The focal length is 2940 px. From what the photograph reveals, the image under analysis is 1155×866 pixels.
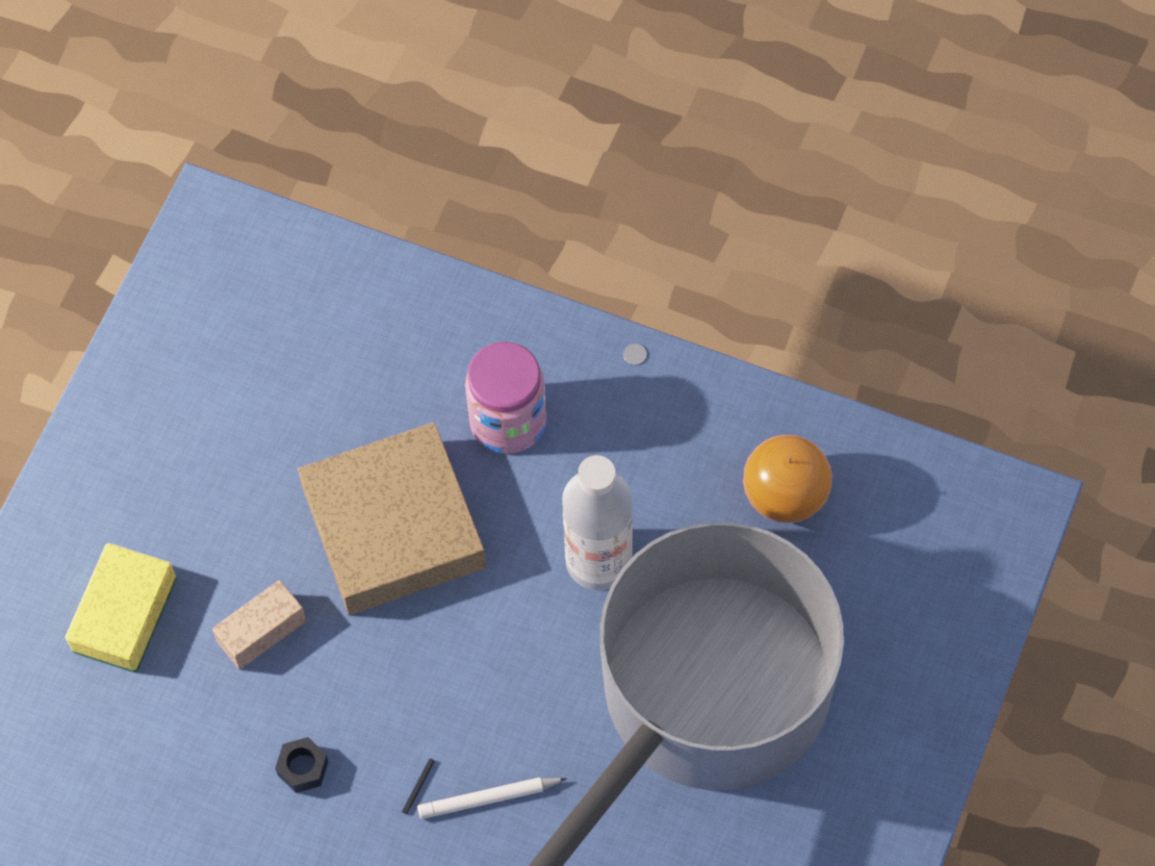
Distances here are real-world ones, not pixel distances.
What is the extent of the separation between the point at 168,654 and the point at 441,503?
268 millimetres

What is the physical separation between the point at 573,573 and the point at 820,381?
90.2 cm

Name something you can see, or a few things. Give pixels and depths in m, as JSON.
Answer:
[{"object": "box", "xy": [259, 624], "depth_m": 2.504}, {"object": "jar", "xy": [505, 397], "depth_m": 2.518}]

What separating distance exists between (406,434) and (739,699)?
0.37m

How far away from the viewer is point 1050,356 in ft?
11.10

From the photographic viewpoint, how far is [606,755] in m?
2.48

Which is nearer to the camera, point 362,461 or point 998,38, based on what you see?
point 362,461

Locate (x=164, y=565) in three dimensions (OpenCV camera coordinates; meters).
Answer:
(-0.356, 0.114, 2.526)

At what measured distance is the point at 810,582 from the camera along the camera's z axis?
2458mm

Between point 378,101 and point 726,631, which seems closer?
point 726,631

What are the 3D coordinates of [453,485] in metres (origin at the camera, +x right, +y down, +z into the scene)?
(-0.107, 0.045, 2.546)

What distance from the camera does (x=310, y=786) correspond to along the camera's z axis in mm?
2471

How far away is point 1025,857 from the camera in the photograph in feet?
10.29

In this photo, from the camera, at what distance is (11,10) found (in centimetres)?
360.7

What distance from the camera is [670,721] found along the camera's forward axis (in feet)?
8.18

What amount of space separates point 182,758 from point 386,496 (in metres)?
0.28

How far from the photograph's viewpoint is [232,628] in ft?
8.21

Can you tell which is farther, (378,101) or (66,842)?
(378,101)
